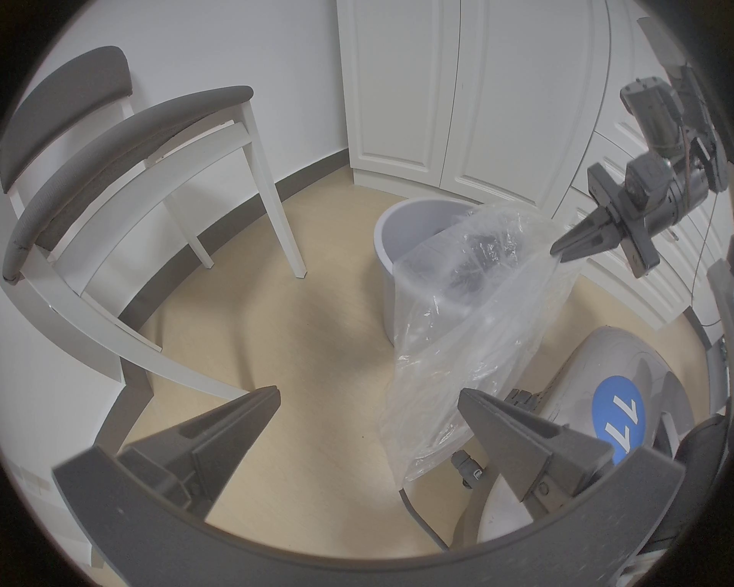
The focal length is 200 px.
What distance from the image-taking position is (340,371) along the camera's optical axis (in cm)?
37.8

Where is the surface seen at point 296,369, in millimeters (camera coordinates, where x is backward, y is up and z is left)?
(-381, -156, 148)

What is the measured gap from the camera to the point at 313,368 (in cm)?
38.2

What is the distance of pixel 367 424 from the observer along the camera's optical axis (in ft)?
1.044

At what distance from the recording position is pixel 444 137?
0.502 metres

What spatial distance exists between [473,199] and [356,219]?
0.420 m

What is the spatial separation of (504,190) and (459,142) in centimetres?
20.7

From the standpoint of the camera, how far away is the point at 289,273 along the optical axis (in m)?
0.535

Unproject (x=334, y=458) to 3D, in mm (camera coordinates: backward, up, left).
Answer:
(-283, -289, 58)

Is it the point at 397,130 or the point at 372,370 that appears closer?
the point at 372,370

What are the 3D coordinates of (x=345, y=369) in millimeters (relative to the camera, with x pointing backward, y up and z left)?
(-381, -151, 44)

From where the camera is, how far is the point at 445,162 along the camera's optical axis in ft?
1.840

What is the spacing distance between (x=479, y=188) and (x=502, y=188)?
7.6 cm

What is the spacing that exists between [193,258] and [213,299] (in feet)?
0.698

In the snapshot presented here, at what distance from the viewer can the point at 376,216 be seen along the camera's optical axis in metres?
0.686

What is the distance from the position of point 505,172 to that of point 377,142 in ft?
1.502

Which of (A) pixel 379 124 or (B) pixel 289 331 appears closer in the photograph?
(B) pixel 289 331

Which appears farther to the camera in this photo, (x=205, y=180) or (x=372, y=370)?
(x=205, y=180)

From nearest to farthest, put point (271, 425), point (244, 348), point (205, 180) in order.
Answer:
1. point (271, 425)
2. point (244, 348)
3. point (205, 180)

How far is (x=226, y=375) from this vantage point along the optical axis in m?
0.366

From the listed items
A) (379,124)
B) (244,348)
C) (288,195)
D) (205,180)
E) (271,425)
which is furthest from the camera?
(288,195)

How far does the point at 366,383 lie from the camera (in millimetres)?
363

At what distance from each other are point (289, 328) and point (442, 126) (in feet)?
2.380
